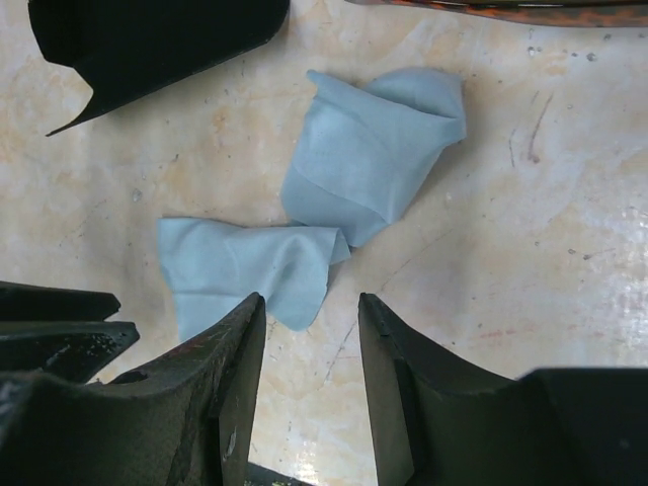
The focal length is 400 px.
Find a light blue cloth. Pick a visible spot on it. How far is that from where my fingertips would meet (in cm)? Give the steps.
Where the fingertips would meet: at (313, 300), depth ≈ 14.9 cm
Light blue cloth: at (370, 144), depth ≈ 17.8 cm
Forward = object depth − fingertip depth = 17.8 − 14.9 = 2.9 cm
Right of the fingertips ≈ 2.4 cm
Down from the fingertips ≈ -6.6 cm
Straight-line distance = √(forward² + right² + down²) = √(2.9² + 2.4² + (-6.6)²) = 7.6 cm
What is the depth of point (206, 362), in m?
0.082
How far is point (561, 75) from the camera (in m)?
0.152
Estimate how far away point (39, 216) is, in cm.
31.4
